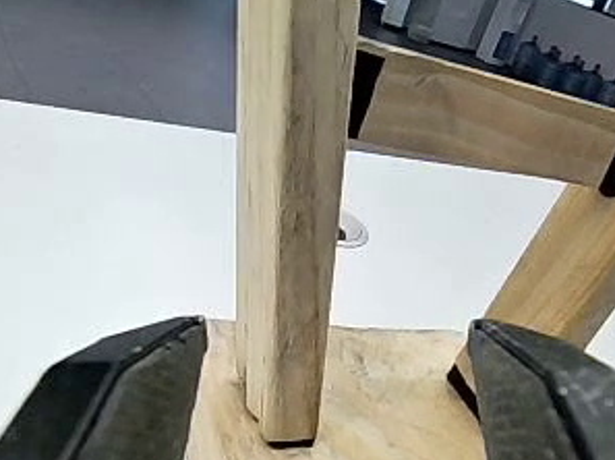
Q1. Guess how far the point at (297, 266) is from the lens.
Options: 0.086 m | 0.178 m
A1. 0.178 m

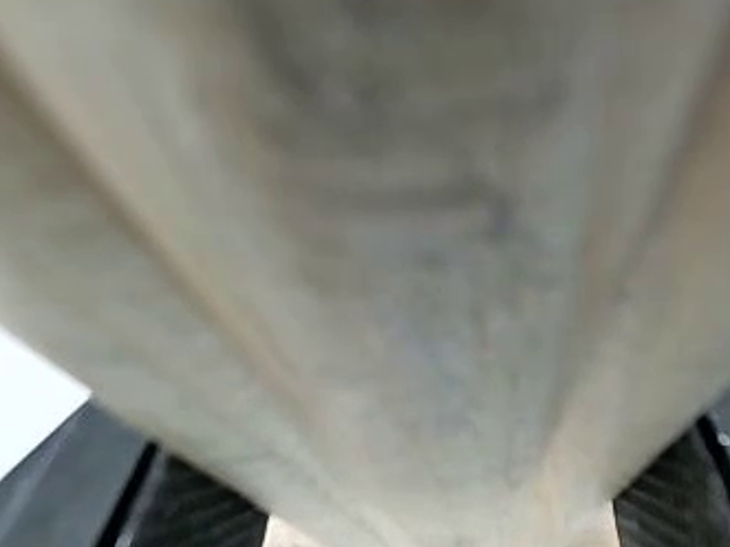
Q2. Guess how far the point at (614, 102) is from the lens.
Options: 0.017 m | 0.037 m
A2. 0.037 m

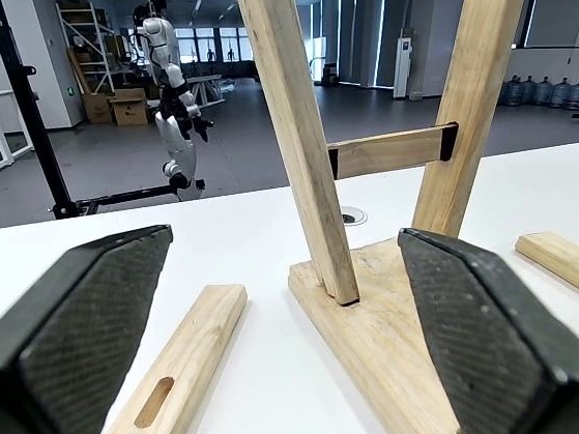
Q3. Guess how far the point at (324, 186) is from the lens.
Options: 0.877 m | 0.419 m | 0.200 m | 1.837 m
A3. 0.200 m

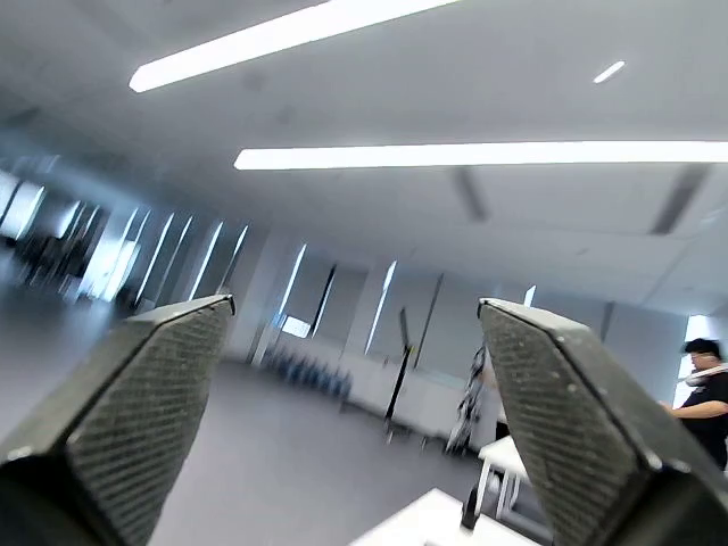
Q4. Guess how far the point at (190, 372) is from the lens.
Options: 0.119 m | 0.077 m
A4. 0.077 m

